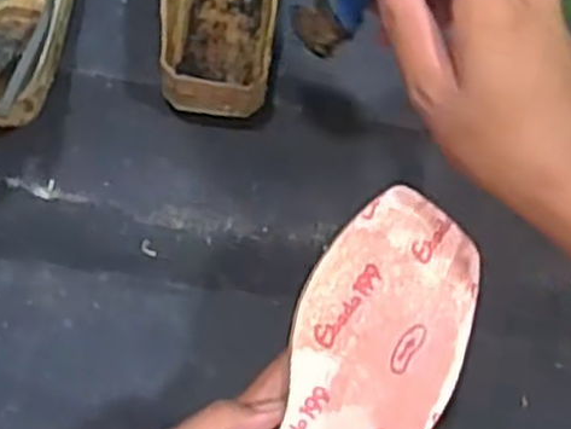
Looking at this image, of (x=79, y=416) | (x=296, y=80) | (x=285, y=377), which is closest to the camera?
(x=285, y=377)

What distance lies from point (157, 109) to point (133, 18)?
0.07 metres

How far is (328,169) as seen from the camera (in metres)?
0.65

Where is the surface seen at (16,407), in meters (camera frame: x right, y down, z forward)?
(-0.172, 0.124, 0.576)

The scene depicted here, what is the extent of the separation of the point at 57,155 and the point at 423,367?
12.42 inches

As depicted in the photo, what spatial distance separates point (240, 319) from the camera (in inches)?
23.63

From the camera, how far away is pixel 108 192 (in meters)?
0.65

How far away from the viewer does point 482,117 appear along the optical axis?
15.04 inches

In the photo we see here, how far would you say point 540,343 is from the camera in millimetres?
609

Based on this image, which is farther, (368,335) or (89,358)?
(89,358)

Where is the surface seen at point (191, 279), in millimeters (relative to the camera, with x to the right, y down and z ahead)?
(-63, 44, 607)

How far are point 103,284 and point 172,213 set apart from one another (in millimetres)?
77

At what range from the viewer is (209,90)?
22.62 inches

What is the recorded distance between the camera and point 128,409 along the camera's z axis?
0.58m

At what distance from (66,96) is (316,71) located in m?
0.18

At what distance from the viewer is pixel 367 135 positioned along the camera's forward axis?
0.64 m

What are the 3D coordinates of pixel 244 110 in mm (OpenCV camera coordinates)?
(-27, -69, 601)

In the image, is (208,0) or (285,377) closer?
(285,377)

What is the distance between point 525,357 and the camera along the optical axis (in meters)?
0.61

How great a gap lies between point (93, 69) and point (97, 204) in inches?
3.83

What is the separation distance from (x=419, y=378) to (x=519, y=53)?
17.4cm

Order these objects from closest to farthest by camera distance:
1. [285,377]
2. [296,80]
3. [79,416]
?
[285,377]
[79,416]
[296,80]
